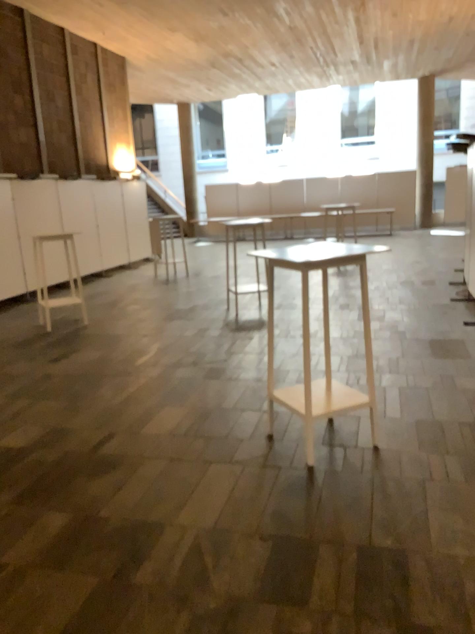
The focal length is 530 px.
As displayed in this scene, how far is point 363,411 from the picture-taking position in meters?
3.20

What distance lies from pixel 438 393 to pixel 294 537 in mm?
2111

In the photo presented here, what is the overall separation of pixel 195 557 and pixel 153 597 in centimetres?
28

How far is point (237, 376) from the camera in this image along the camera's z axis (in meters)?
4.43

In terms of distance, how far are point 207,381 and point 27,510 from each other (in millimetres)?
1892

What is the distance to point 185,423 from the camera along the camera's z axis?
367cm

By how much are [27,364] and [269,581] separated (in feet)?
11.5

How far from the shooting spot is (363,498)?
269 cm

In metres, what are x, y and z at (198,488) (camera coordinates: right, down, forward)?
(-0.20, 0.94, 2.84)

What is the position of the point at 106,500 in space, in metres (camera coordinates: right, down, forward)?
(-0.68, 0.99, 2.78)

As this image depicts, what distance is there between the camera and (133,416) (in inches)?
152

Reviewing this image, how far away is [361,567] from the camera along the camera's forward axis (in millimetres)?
2170

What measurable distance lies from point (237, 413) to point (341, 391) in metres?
0.77

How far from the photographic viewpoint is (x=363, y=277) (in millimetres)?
2994

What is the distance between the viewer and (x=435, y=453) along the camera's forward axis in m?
3.11

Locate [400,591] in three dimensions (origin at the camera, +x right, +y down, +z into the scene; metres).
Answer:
(0.62, 1.07, 2.03)

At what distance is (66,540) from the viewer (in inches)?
97.6

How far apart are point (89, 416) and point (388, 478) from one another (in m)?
2.18
